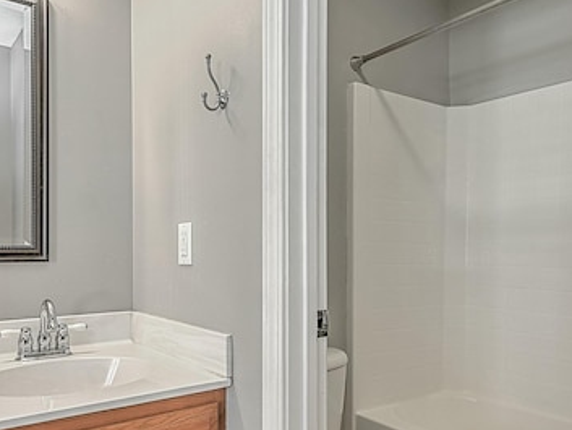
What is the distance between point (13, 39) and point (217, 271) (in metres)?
0.92

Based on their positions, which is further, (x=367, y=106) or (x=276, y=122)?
(x=367, y=106)

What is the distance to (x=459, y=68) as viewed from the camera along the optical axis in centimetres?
266

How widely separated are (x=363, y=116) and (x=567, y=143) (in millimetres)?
869

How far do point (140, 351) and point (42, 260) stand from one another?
403 mm

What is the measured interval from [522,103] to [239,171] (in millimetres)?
1754

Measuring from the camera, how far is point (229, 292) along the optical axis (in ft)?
3.99

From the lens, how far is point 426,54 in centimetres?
256

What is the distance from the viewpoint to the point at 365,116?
2.22 metres

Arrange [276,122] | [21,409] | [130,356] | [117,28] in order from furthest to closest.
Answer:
[117,28] > [130,356] > [276,122] > [21,409]

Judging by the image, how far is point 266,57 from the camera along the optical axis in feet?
3.71

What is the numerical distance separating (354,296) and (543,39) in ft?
4.59

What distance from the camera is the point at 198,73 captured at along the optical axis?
136 cm

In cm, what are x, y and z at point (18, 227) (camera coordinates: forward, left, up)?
(140, 79, -4)

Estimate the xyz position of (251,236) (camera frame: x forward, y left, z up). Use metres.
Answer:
(1.15, 0.08, -0.05)

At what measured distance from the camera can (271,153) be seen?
111 cm

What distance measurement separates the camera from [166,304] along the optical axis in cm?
145

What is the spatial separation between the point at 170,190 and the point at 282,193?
0.48 m

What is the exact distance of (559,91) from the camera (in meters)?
2.37

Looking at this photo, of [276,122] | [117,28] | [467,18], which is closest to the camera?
[276,122]

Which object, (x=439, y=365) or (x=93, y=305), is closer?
(x=93, y=305)

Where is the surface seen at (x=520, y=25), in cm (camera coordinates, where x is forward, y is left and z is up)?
(249, -102, 83)

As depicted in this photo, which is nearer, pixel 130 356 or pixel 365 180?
pixel 130 356
